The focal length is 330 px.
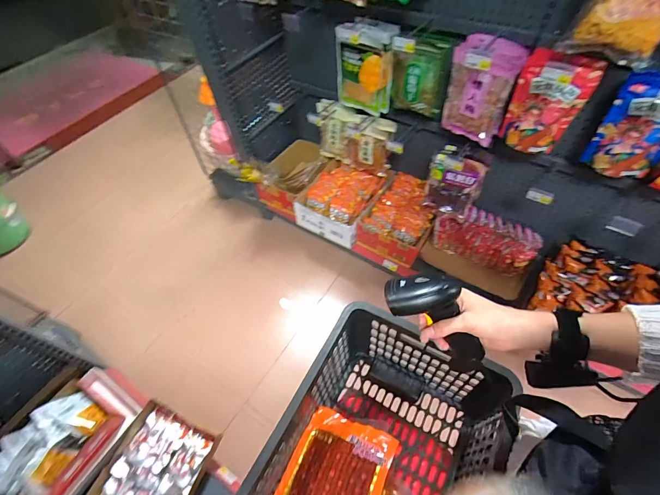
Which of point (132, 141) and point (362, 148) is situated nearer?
point (362, 148)

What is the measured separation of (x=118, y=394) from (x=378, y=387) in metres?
0.898

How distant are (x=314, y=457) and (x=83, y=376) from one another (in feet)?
3.053

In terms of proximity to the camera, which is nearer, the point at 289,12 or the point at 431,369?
the point at 431,369

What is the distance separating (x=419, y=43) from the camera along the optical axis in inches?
37.18

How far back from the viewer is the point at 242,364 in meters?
1.344

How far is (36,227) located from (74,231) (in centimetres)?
17.2

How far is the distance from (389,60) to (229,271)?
1095mm

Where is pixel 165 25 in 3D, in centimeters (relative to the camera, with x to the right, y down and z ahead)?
(-56.1, -75.8, 114.0)

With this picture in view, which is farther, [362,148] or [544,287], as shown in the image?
[362,148]

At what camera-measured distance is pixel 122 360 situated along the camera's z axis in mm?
1500

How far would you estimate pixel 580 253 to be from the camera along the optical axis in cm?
114.9

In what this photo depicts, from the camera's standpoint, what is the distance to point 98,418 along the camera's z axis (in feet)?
3.474

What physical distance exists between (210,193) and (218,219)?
151 millimetres

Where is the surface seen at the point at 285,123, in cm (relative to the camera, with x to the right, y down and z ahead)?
(-21.5, -60.7, 163.1)

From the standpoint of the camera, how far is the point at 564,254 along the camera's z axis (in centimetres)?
115.9

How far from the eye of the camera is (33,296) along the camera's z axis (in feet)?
5.310

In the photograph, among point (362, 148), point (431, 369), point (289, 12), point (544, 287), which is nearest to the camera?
point (431, 369)

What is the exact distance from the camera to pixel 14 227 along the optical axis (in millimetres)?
1687

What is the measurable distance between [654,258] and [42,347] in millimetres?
1950

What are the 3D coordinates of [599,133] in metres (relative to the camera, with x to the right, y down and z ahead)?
(0.685, -0.290, 0.844)

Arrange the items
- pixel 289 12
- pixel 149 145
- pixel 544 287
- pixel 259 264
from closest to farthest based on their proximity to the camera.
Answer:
pixel 289 12 < pixel 544 287 < pixel 259 264 < pixel 149 145

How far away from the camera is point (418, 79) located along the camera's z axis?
102.4cm
